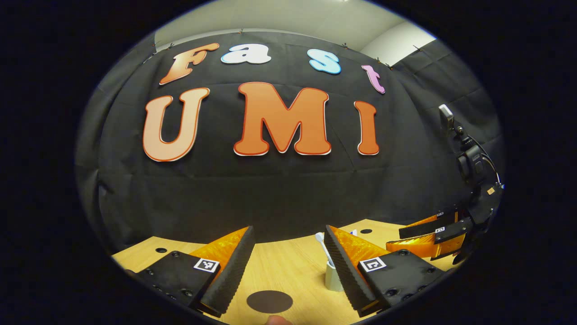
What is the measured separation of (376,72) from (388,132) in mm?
560

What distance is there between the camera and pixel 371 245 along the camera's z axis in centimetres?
8.7

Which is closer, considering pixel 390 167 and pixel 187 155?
pixel 187 155

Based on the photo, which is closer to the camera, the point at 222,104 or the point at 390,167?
the point at 222,104

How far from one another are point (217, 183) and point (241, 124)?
0.246 meters

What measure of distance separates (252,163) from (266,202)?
171 millimetres

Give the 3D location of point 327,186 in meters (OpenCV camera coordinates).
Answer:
(0.166, 0.096, 0.579)

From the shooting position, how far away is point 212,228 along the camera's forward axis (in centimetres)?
44.5

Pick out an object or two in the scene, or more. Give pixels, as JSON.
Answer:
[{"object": "cup", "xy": [332, 277]}, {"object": "coaster", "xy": [269, 301]}]

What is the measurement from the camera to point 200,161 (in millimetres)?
432

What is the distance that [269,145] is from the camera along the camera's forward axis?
0.502 meters

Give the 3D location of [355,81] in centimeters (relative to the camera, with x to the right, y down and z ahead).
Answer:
(39.7, -56.3, 64.1)

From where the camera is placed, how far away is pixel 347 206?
24.09 inches

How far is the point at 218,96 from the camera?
44.4cm

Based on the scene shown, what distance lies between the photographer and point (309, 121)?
0.542 metres

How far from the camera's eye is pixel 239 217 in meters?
0.477

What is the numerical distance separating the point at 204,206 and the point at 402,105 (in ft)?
4.210

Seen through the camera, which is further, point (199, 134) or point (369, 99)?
point (369, 99)
